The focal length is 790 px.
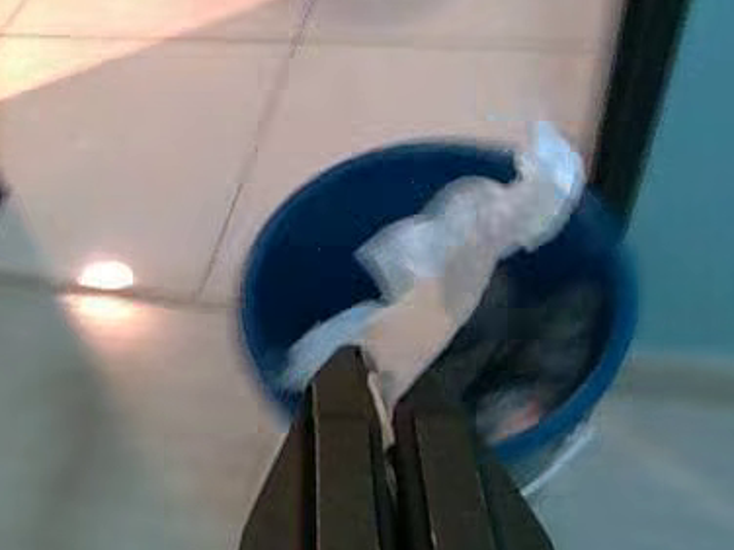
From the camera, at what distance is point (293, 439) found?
8.5 cm

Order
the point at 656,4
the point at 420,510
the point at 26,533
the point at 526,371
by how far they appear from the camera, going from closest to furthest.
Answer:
the point at 420,510 → the point at 656,4 → the point at 526,371 → the point at 26,533

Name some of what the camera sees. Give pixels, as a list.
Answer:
- crumpled white wrapper (463, 229)

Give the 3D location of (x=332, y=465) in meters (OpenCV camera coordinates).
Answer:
(-0.003, 0.019, 0.079)

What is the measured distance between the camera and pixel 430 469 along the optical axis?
0.080 m

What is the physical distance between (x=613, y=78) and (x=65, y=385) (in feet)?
2.131

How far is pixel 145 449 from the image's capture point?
82.2 centimetres

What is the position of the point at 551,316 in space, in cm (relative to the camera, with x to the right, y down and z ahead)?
(13.7, 3.1, 61.1)

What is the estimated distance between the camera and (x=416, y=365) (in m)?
0.099

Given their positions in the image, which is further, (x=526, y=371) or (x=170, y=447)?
(x=170, y=447)

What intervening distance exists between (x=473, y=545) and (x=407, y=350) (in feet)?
0.104

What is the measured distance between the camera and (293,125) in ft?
3.568

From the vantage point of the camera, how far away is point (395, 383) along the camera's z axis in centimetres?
9.5

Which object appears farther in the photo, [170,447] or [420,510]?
[170,447]

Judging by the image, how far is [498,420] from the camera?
604 mm

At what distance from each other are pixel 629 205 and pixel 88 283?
639mm

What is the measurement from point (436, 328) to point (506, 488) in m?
0.029

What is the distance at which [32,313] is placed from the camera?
3.060 ft
